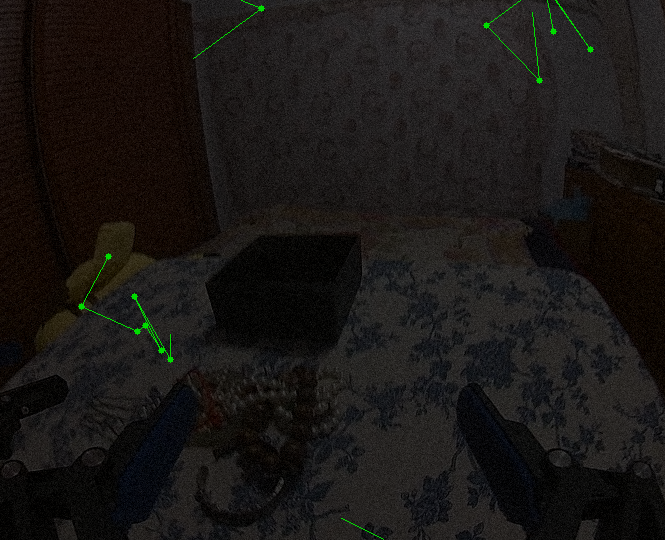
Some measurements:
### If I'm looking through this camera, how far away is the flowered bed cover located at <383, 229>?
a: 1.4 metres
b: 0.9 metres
a

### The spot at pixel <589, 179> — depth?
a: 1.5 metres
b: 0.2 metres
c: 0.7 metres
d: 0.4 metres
a

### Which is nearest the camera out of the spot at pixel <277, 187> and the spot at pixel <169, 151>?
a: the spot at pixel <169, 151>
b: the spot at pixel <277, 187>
a

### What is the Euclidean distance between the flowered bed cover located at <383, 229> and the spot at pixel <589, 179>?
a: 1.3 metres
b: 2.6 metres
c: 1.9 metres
a

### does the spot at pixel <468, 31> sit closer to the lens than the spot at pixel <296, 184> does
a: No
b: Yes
b

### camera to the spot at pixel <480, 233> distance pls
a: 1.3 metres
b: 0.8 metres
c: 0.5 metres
a

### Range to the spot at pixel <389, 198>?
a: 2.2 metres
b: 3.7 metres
a

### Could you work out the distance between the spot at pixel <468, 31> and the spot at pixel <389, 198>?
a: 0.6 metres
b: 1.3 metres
b

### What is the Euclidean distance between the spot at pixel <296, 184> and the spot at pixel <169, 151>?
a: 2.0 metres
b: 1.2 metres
b

